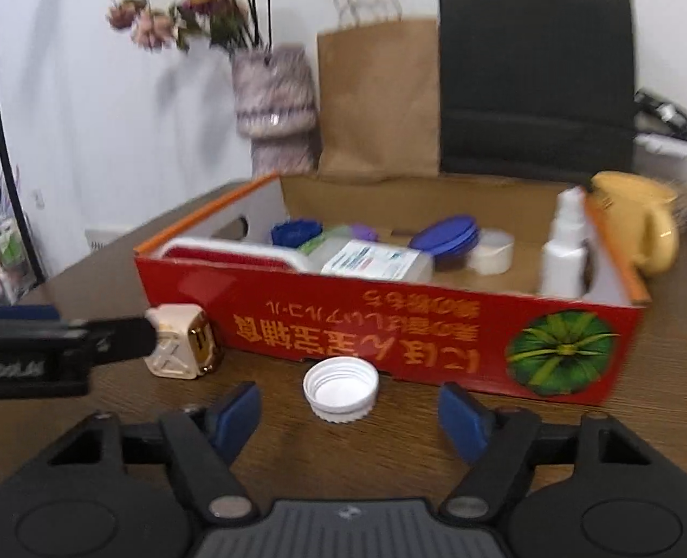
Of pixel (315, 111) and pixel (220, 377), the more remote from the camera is pixel (315, 111).
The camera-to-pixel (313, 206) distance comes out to 17.8 inches.
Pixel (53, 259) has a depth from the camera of 55.7 inches.
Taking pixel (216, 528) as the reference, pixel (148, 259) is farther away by 8.3 inches.
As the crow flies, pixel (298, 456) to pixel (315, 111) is 21.8 inches.
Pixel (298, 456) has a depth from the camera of 7.5 inches.
